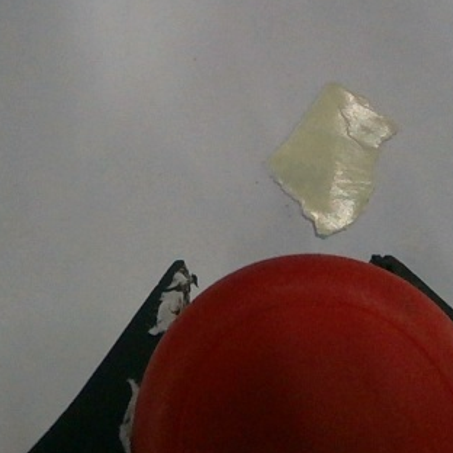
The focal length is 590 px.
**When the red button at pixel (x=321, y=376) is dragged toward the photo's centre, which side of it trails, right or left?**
right

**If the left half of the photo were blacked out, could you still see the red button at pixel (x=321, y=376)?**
yes

